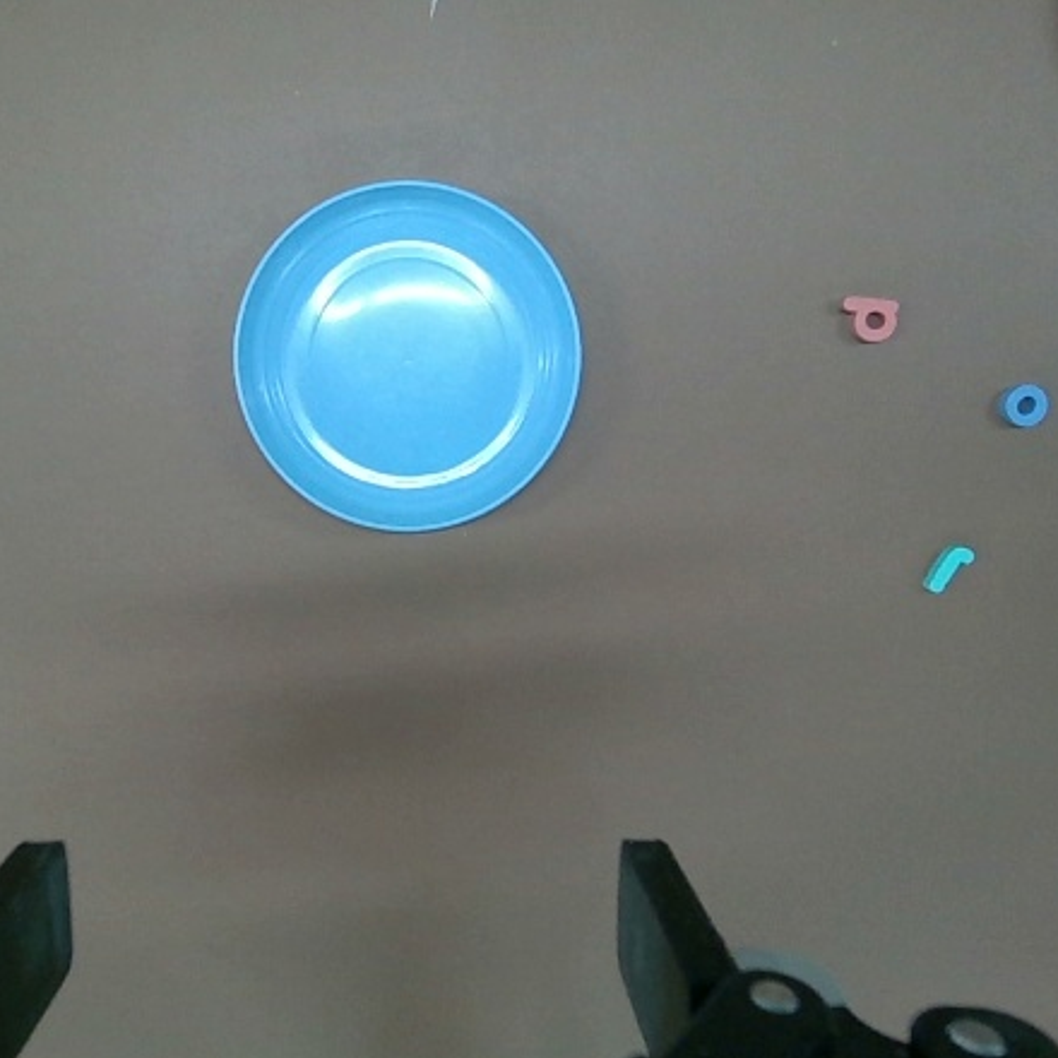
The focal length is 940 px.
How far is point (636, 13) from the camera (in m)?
0.523
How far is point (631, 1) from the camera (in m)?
0.522
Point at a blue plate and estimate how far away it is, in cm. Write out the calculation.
Location: (407, 342)
Edge pixels: (285, 233), (530, 478)
Size in the image = sqrt((530 - 285)^2 + (478 - 233)^2) = 346 px
Actual size ≈ 19.7 cm
Depth = focal length * actual size / size in the image = 940 * 19.7 / 346 = 53.5 cm
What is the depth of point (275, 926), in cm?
60.6
